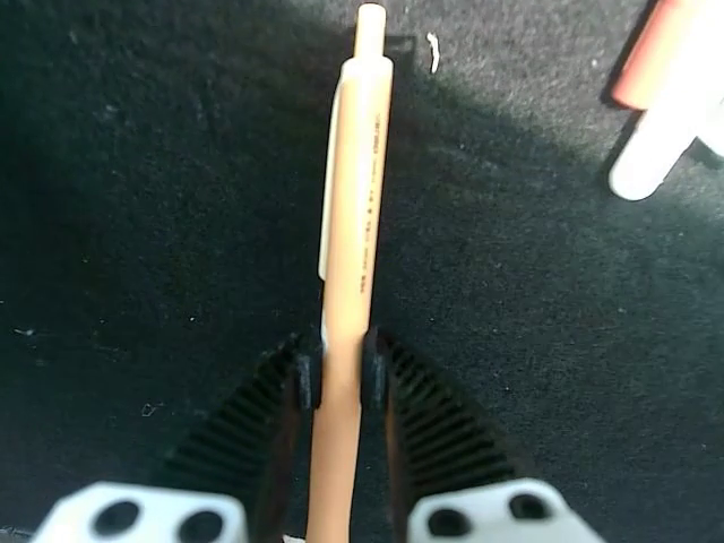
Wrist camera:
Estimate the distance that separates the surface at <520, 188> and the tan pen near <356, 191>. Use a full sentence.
The distance from the surface at <520, 188> to the tan pen near <356, 191> is 0.047 meters.
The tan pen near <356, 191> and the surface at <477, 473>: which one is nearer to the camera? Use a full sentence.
Of the tan pen near <356, 191> and the surface at <477, 473>, nearest the camera position is the surface at <477, 473>.
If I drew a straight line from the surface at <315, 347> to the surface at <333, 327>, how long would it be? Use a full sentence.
Between the surface at <315, 347> and the surface at <333, 327>, the distance is 0.010 meters.
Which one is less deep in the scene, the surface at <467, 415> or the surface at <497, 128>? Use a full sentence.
Looking at the surface at <467, 415> and the surface at <497, 128>, what sits nearer the lens is the surface at <467, 415>.
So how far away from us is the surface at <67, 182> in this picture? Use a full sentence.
The z-distance from the camera to the surface at <67, 182> is 0.143 meters.
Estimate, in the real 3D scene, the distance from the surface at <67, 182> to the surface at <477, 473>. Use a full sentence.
The surface at <67, 182> and the surface at <477, 473> are 0.131 meters apart.
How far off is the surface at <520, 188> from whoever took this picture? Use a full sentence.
The z-distance from the camera to the surface at <520, 188> is 0.137 meters.
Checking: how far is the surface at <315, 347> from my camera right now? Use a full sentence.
The surface at <315, 347> has a depth from the camera of 0.125 meters.
